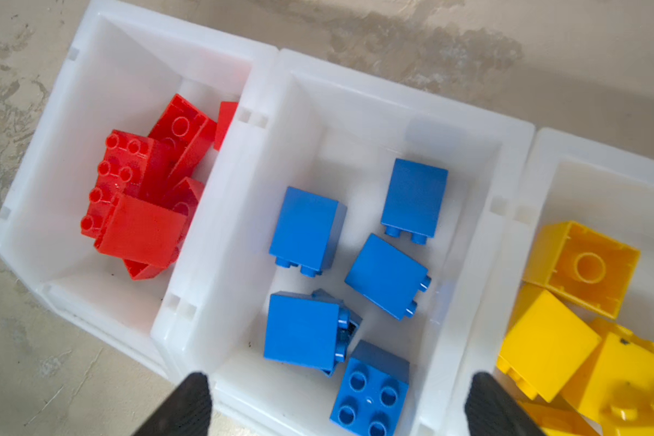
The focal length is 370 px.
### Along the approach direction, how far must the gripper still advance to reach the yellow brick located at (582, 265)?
About 79 mm.

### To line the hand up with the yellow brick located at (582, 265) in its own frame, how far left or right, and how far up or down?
Right 119 mm and down 23 mm.

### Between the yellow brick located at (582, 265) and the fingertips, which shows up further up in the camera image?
The yellow brick located at (582, 265).

